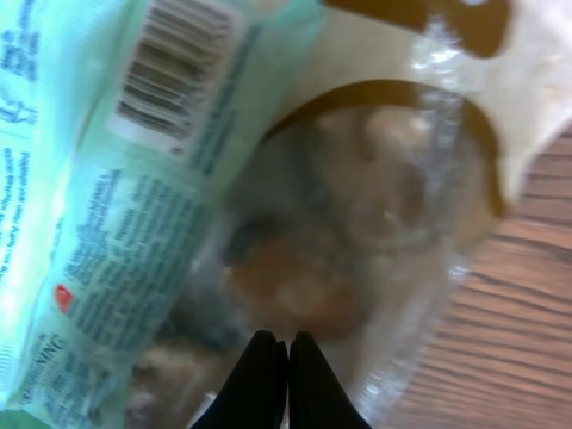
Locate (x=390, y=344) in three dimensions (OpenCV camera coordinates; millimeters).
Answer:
(34, 43, 127)

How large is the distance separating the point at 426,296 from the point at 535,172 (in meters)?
0.049

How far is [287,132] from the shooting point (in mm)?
111

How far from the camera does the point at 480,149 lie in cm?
11.3

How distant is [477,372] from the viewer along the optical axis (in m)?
0.132

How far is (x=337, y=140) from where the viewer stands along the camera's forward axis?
0.366 feet

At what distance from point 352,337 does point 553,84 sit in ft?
0.303

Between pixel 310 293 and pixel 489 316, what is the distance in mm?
61

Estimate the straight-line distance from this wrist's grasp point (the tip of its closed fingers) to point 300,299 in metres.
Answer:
0.023

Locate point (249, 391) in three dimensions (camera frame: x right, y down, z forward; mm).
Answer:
(-6, 31, 67)

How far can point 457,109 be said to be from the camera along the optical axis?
0.110m

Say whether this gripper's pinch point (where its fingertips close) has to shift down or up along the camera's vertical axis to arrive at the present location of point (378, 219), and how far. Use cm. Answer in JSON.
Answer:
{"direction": "up", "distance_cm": 3.2}

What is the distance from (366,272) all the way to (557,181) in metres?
0.062

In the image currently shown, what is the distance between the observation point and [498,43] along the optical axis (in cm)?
10.5

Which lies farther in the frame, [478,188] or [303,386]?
[478,188]

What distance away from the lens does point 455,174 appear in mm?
115

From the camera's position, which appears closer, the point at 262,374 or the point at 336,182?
the point at 262,374

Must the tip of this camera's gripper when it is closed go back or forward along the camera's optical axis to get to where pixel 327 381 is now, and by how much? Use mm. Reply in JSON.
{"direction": "back", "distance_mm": 25}

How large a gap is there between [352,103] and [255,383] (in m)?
0.078

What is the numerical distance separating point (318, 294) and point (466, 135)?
63 mm

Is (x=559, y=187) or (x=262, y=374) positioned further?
(x=559, y=187)

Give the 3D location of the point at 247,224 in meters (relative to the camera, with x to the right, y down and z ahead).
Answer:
(-0.012, 0.003, 0.115)

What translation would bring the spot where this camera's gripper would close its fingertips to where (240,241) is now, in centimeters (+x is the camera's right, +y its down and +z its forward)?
(-1.1, -2.6, 1.9)

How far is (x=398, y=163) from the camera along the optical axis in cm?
11.4

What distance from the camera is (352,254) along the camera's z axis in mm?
115
